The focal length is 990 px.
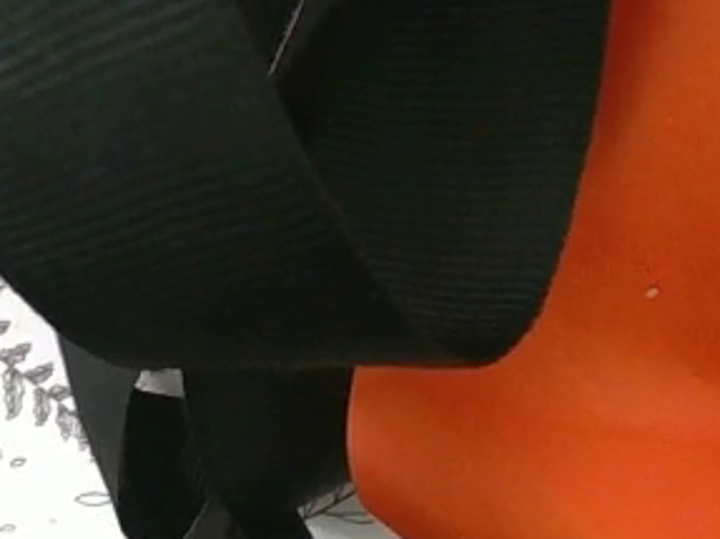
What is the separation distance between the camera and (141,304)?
0.080 metres

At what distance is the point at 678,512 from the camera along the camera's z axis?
87 mm

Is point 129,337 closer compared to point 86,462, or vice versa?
point 129,337

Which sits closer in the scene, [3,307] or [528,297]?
[528,297]

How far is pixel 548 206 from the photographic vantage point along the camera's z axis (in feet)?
0.295

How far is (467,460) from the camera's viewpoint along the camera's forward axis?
3.68 inches

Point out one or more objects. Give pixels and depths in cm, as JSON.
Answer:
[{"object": "narrow black woven ribbon", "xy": [136, 96], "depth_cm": 7.1}]

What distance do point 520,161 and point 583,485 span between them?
29 millimetres

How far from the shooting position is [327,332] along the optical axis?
3.27 inches

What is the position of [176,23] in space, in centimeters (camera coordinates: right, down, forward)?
(-1.3, -1.7, 6.9)

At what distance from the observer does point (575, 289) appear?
0.092 m

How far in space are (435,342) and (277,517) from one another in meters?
0.051

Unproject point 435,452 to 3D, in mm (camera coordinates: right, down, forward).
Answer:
(7, 18, 95)

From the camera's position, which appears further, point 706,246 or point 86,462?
point 86,462

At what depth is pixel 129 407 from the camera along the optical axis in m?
0.137

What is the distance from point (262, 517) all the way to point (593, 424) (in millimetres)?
53

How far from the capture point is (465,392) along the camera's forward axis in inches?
3.75

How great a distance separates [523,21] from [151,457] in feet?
0.273
